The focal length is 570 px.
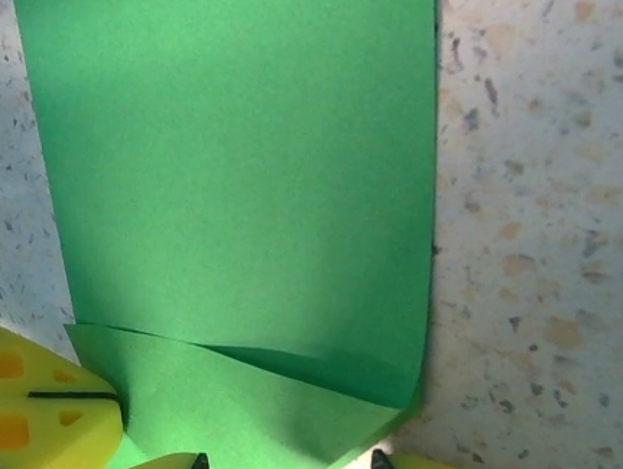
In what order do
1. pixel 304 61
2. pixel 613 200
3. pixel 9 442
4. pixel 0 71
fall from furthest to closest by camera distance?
pixel 0 71
pixel 9 442
pixel 304 61
pixel 613 200

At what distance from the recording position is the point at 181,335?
0.120 m

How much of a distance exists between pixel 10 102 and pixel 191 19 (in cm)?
7.2

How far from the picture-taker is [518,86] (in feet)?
0.235

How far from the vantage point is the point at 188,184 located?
4.31 inches

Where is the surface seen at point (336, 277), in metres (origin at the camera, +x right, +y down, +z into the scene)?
(0.004, 0.007, 0.092)

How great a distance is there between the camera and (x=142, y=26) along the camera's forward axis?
10.9 cm

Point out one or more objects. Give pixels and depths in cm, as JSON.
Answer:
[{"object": "paper", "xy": [252, 439], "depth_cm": 11.0}]

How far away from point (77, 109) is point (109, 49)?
0.72 inches

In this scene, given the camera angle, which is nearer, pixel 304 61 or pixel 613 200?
pixel 613 200

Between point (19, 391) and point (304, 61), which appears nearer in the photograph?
point (304, 61)

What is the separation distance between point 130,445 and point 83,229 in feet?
0.182

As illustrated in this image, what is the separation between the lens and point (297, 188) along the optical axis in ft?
0.308

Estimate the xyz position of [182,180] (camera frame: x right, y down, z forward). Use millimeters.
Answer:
(-25, -10, 110)

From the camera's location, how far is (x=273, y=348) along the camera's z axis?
10.3cm

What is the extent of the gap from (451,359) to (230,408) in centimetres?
5.0

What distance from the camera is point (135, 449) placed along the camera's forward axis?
5.40 inches

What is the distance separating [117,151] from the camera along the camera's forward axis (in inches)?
4.77
